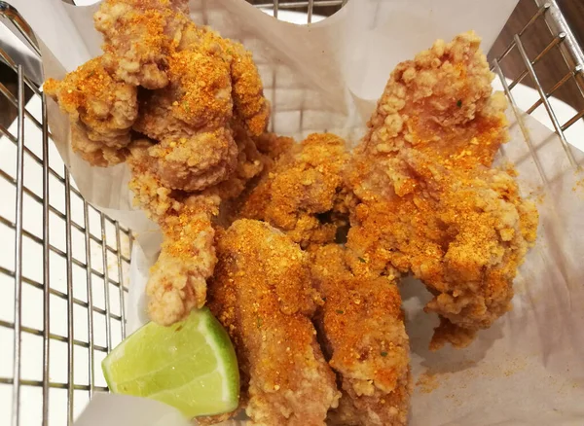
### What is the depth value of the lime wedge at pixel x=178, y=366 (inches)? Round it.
Its depth is about 9 in.

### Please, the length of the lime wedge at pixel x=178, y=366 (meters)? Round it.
Best guess, 0.05 m.

